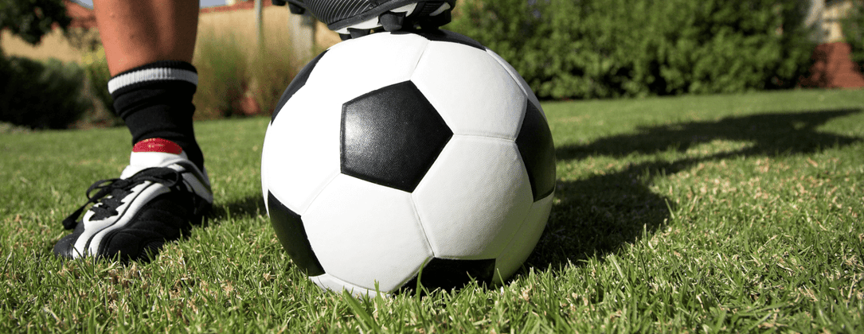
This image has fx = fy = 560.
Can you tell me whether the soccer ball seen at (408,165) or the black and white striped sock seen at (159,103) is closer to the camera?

soccer ball

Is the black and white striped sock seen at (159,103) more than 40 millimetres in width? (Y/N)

Y

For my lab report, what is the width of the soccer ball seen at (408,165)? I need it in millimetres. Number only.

208

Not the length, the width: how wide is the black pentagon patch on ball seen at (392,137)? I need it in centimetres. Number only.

7.2

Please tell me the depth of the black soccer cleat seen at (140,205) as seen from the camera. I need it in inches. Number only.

20.9

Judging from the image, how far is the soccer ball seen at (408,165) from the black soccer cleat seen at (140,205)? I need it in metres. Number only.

0.304

